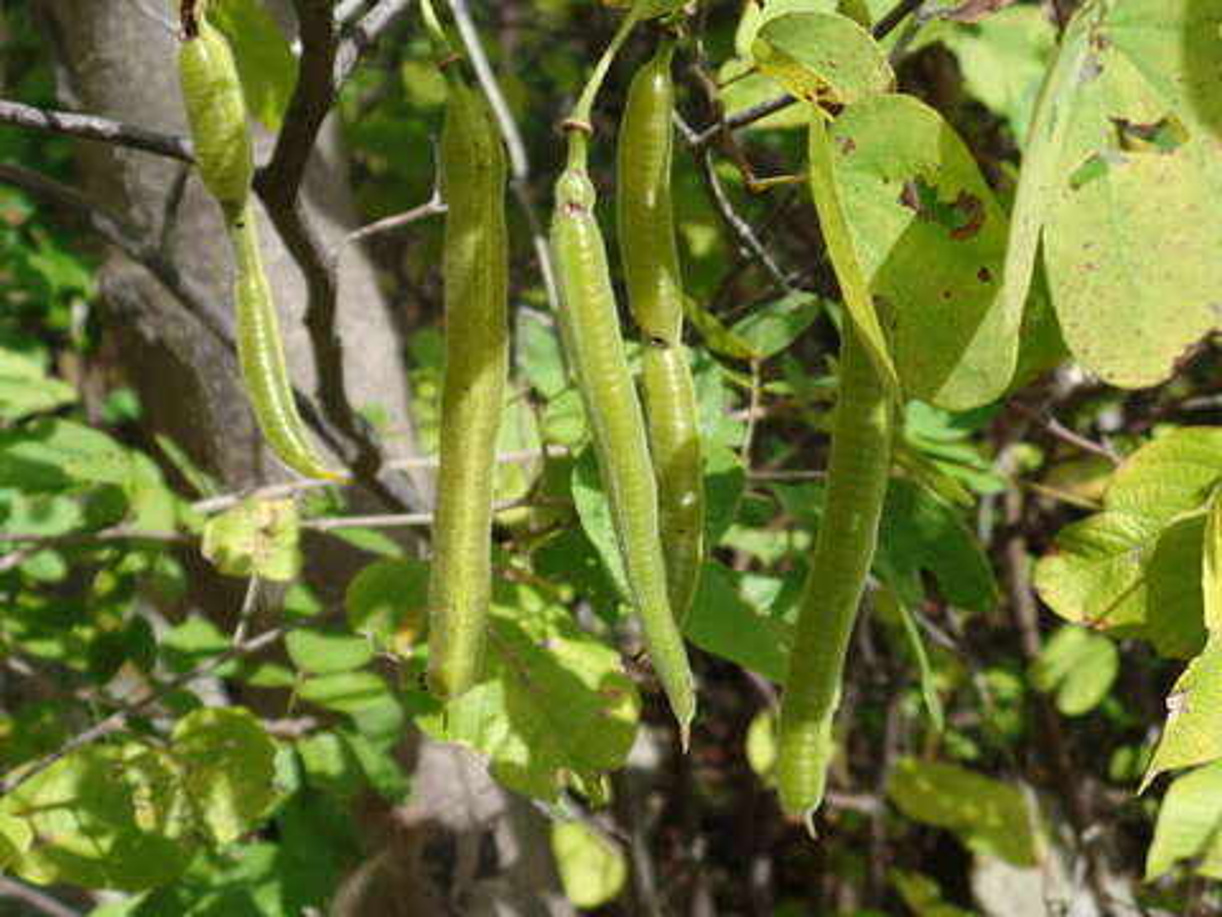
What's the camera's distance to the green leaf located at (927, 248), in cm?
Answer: 27.6 centimeters.
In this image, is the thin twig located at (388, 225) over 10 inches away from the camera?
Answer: Yes.
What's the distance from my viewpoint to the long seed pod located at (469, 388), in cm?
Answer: 29.6 centimeters.
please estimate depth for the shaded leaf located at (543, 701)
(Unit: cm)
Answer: 37.0 centimeters.
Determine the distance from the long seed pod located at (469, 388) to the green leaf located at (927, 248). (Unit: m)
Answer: 0.077 meters.
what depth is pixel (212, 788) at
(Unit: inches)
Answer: 16.1 inches.
